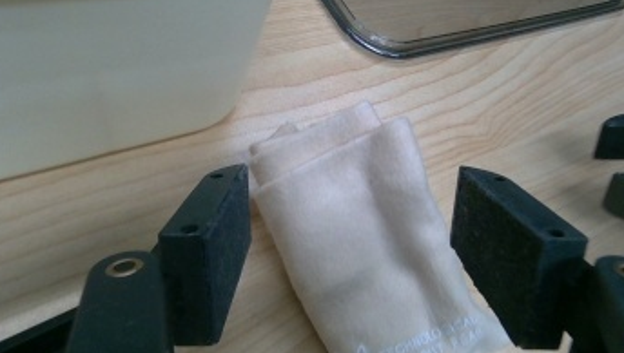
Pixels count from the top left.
The folded cream cloth at pixel (356, 227) and the white compartment box at pixel (93, 71): which of them is farther from the lens? Use a full sentence.
Between the folded cream cloth at pixel (356, 227) and the white compartment box at pixel (93, 71), the greater distance from the camera belongs to the folded cream cloth.
Can you tell me whether pixel (309, 95) or the shallow metal-rimmed tray at pixel (474, 0) is closer to the camera? Use a full sentence.
Weighing pixel (309, 95) against the shallow metal-rimmed tray at pixel (474, 0) for camera distance, the nearer is pixel (309, 95).
Is pixel (615, 270) in excess of 5 in from the lens? (yes/no)
no
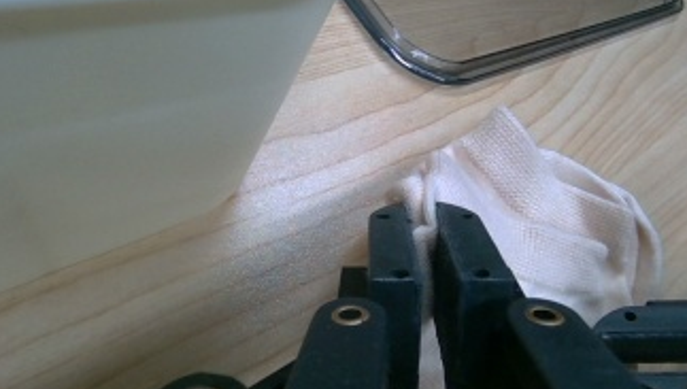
The sock at pixel (549, 217) and pixel (464, 35): which of them is farther from the lens? Use a full sentence.
Between the sock at pixel (549, 217) and pixel (464, 35), the greater distance from the camera belongs to pixel (464, 35).
Can you tell me whether pixel (441, 319) or pixel (337, 217) is closer to the camera? Use a full sentence.
Weighing pixel (441, 319) against pixel (337, 217) for camera distance, the nearer is pixel (441, 319).
Is pixel (430, 239) in excess of 2 in from the lens? (yes/no)
yes
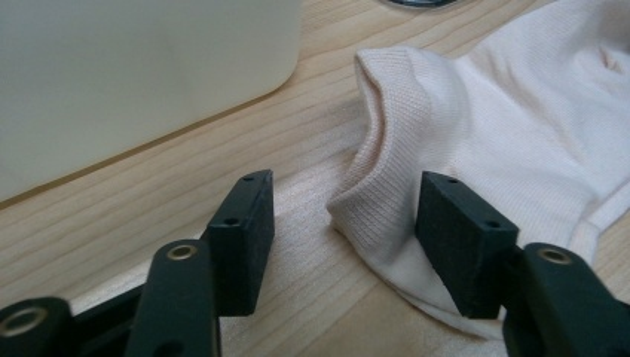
The ribbed cuff at pixel (387, 149) and pixel (235, 177): which of them is farther from the lens? Use a full sentence.
Between the ribbed cuff at pixel (387, 149) and pixel (235, 177), the greater distance from the camera belongs to pixel (235, 177).
Can you tell me whether pixel (593, 115) or pixel (436, 240) is closer to the camera? Use a full sentence.
Weighing pixel (593, 115) against pixel (436, 240) for camera distance, the nearer is pixel (436, 240).
Is pixel (492, 229) in excess of 5 in from the lens? (yes/no)
no
